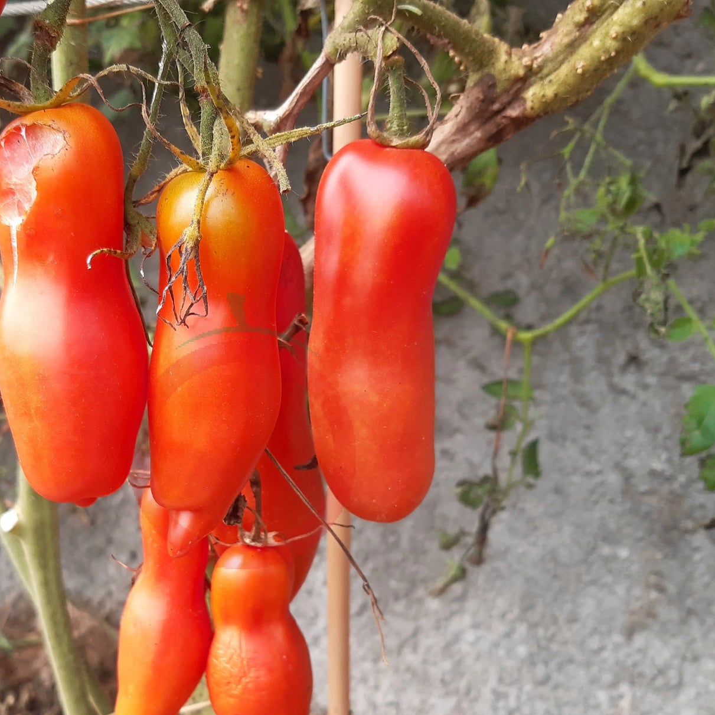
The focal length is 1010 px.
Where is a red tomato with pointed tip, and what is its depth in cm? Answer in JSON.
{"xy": [66, 304], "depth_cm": 30.9}
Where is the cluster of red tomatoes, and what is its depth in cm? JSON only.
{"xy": [221, 394], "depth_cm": 31.2}
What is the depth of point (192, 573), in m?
0.410
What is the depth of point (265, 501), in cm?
39.9
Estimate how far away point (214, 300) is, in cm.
31.1
